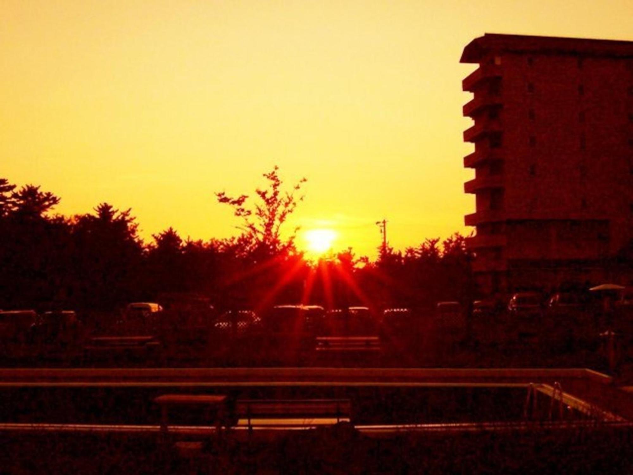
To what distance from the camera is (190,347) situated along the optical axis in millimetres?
28984

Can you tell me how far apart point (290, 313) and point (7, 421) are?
62.1ft

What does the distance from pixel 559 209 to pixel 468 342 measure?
39.8 m

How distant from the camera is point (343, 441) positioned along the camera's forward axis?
898 cm

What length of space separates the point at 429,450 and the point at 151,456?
3.19m

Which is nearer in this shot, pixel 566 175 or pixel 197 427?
pixel 197 427

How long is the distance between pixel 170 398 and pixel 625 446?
18.6ft

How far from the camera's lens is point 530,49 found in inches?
2606

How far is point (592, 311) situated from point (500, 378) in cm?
1359

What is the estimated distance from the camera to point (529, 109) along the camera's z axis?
66.6 meters

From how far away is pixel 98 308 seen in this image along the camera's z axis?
131 feet

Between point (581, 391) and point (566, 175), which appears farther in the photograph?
point (566, 175)

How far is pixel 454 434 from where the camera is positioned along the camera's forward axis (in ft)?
35.0

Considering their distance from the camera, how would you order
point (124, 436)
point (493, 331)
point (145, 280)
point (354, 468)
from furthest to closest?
1. point (145, 280)
2. point (493, 331)
3. point (124, 436)
4. point (354, 468)

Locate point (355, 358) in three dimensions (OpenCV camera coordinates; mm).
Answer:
(1144, 3505, 25266)

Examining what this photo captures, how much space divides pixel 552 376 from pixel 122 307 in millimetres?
29945

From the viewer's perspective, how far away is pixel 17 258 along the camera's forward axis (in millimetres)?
37906

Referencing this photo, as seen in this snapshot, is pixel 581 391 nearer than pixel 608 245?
Yes

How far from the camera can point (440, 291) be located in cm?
4459

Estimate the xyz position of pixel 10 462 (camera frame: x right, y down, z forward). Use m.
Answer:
(-3.44, 2.53, 9.80)

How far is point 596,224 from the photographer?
67.1m

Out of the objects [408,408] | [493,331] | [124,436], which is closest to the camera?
[124,436]

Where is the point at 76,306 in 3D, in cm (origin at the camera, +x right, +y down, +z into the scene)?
(-1077, 307, 3903)
